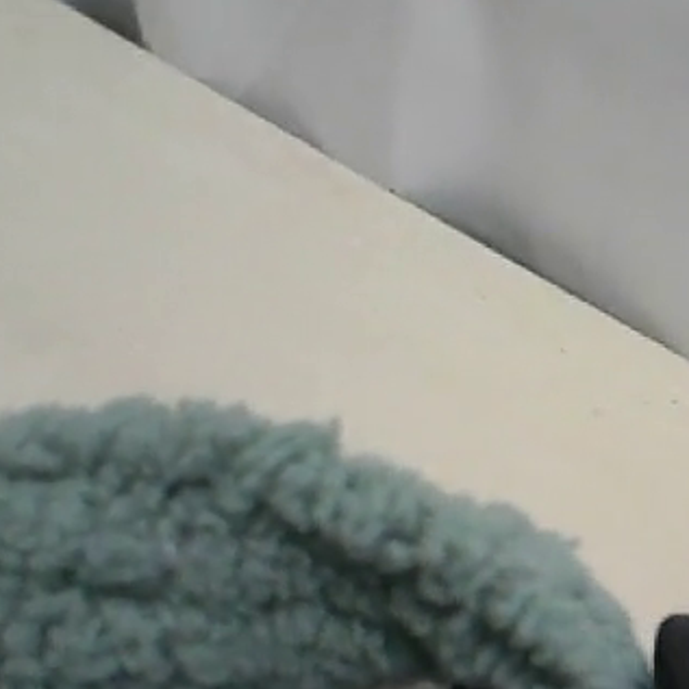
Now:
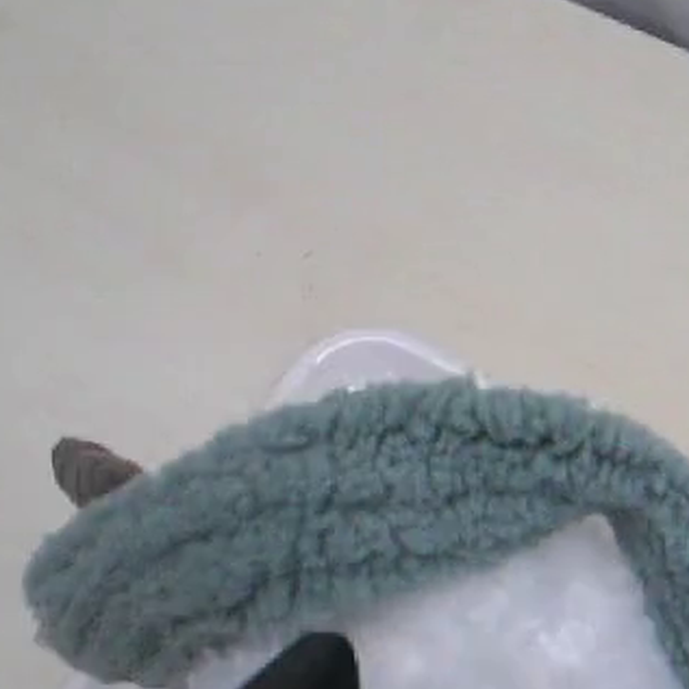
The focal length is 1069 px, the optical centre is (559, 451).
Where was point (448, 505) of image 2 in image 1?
moved
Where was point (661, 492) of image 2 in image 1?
moved
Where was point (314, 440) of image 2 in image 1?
moved
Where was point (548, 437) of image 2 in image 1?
moved
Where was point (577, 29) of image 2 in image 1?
[439, 245]
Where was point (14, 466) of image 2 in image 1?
out of view
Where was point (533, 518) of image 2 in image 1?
moved
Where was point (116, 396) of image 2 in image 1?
out of view
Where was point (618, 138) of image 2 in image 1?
[472, 348]
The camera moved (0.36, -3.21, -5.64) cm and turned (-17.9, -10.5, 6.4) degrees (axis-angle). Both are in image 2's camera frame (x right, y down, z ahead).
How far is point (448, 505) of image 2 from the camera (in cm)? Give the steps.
Match in image 1: it moved, so can't triangulate
Depth ~ 15.7 cm
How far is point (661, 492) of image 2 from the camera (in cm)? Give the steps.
Match in image 1: it moved, so can't triangulate
Depth ~ 15.6 cm
